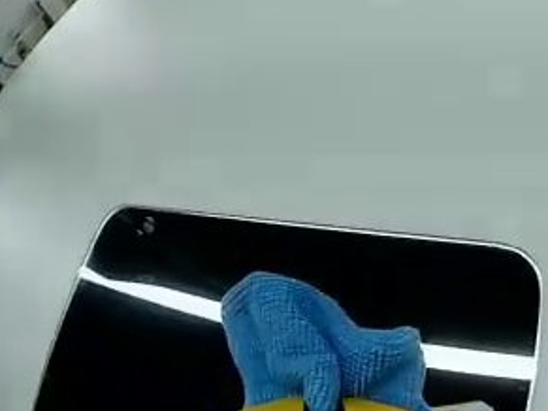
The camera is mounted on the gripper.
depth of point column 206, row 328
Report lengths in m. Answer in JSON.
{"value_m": 0.163}

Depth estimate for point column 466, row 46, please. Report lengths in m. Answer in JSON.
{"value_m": 0.201}

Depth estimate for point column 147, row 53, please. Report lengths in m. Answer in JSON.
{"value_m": 0.354}

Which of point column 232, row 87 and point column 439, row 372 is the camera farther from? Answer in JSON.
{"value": "point column 232, row 87"}

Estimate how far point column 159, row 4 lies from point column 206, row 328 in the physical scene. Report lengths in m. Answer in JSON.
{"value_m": 0.421}

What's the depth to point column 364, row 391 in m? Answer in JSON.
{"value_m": 0.102}

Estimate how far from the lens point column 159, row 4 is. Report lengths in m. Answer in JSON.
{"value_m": 0.433}

